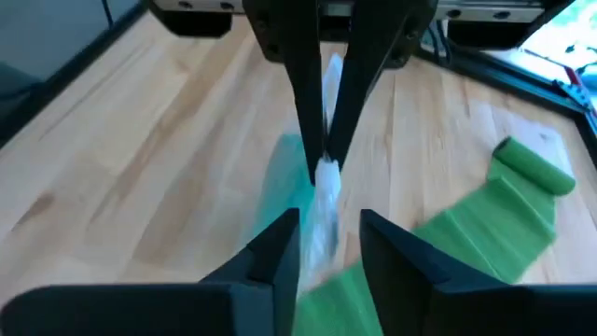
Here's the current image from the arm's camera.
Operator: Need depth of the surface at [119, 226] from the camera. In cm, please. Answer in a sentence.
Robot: The estimated depth of the surface at [119, 226] from the camera is 24.9 cm.
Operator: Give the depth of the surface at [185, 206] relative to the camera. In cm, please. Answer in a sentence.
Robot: Relative to the camera, the surface at [185, 206] sits at a depth of 27.3 cm.
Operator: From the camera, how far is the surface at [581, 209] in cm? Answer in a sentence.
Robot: As far as I can tell, the surface at [581, 209] is 42.1 cm from the camera.
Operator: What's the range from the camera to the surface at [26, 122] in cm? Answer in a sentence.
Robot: The distance from the camera to the surface at [26, 122] comes out to 27.4 cm.
